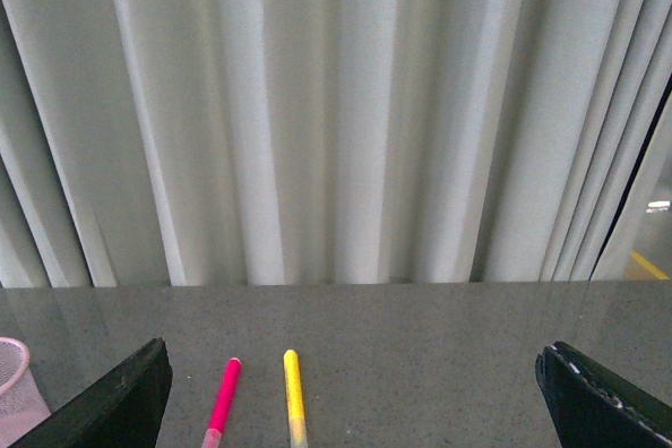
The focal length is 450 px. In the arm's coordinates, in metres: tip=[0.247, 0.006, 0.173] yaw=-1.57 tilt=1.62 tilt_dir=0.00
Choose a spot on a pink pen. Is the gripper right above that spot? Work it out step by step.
Pink pen: at (221, 411)
Spot straight below the gripper: below the image
Offset right in the image ≈ -0.105 m
Offset up in the image ≈ 0.247 m
Image right, in the arm's axes = (cos(yaw), sin(yaw)) = (cos(-1.57), sin(-1.57)) = (0.001, -1.000)
Image up, in the arm's axes = (-sin(yaw), cos(yaw)) = (1.000, 0.001)
Move = offset right × image right + offset up × image up = -0.105 × (0.001, -1.000) + 0.247 × (1.000, 0.001) = (0.247, 0.105) m
Goal = tip + move = (0.247, 0.006) + (0.247, 0.105) = (0.494, 0.111) m
Length of the move = √(0.247² + 0.105²) = 0.268 m
Lined up (within 0.02 m)? 0.268 ≥ 0.02, so no
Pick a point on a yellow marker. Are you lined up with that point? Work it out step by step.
Yellow marker: at (295, 404)
Spot straight below the gripper: below the image
Offset right in the image ≈ -0.031 m
Offset up in the image ≈ 0.253 m
Image right, in the arm's axes = (cos(yaw), sin(yaw)) = (cos(-1.57), sin(-1.57)) = (0.001, -1.000)
Image up, in the arm's axes = (-sin(yaw), cos(yaw)) = (1.000, 0.001)
Move = offset right × image right + offset up × image up = -0.031 × (0.001, -1.000) + 0.253 × (1.000, 0.001) = (0.253, 0.031) m
Goal = tip + move = (0.247, 0.006) + (0.253, 0.031) = (0.500, 0.037) m
Length of the move = √(0.253² + 0.031²) = 0.255 m
Lined up (within 0.02 m)? 0.255 ≥ 0.02, so no
